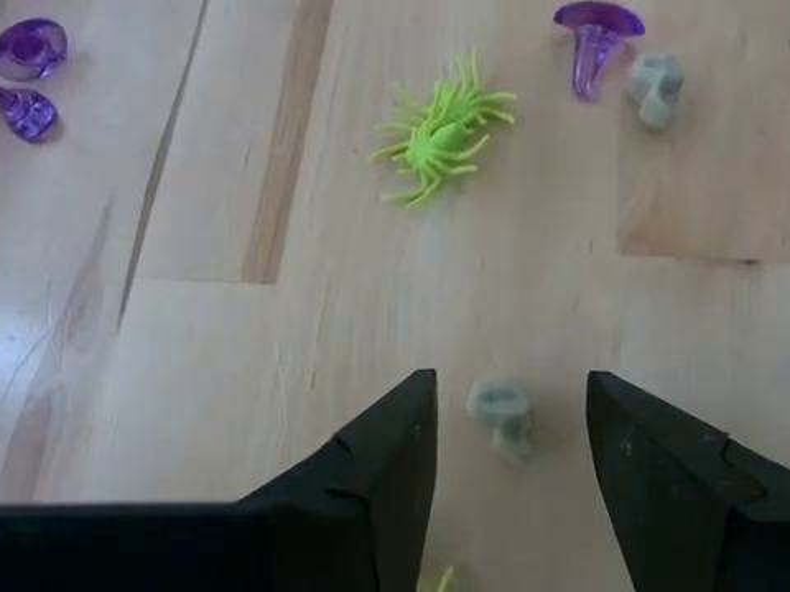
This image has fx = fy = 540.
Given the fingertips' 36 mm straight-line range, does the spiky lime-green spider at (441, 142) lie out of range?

yes

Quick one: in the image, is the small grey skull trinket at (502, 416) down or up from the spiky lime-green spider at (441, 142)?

down

